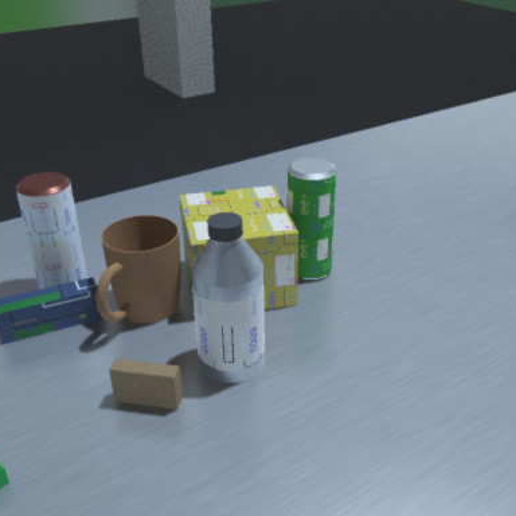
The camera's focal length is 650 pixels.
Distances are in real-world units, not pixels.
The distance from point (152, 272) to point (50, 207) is 124 mm.
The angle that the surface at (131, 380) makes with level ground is 90°.
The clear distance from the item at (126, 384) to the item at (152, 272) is 66 mm.
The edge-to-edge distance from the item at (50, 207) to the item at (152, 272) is 41 mm.
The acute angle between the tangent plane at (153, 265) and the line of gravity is 1°.
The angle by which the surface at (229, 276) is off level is 58°.
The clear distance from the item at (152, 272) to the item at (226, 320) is 61 mm.
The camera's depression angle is 31°.
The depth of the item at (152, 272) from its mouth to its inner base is 87 mm.
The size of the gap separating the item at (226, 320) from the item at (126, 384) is 34 mm.
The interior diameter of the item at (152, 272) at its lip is 76 mm.
